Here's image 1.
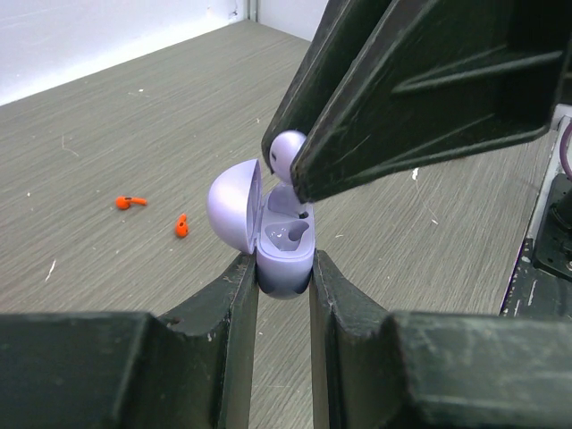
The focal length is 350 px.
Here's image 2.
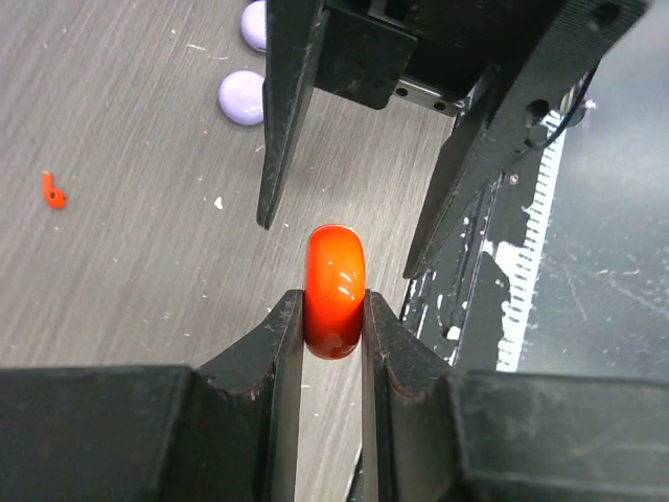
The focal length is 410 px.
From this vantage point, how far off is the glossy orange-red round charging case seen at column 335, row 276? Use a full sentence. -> The image puts the glossy orange-red round charging case seen at column 335, row 276 at a depth of 13.1 centimeters.
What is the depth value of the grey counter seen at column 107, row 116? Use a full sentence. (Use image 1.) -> The grey counter seen at column 107, row 116 appears at a camera distance of 52.1 centimeters.
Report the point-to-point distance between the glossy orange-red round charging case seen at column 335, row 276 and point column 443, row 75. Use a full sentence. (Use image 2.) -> In the real scene, the glossy orange-red round charging case seen at column 335, row 276 and point column 443, row 75 are separated by 11.0 centimeters, point to point.
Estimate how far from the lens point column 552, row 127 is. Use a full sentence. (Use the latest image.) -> The z-distance from the camera to point column 552, row 127 is 46.0 centimeters.
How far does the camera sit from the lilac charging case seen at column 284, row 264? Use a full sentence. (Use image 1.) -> The scene depth at the lilac charging case seen at column 284, row 264 is 11.4 centimeters.
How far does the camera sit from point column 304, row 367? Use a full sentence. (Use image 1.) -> Seen from the camera, point column 304, row 367 lies at a depth of 29.4 centimeters.
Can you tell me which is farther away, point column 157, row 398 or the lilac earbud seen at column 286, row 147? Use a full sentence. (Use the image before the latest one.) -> Between point column 157, row 398 and the lilac earbud seen at column 286, row 147, the greater distance from the camera belongs to the lilac earbud seen at column 286, row 147.
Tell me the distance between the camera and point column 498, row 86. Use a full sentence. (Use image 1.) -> The distance from the camera to point column 498, row 86 is 10.2 centimeters.
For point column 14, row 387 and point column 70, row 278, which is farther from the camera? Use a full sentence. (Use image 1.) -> Of point column 14, row 387 and point column 70, row 278, the more remote from the camera is point column 70, row 278.
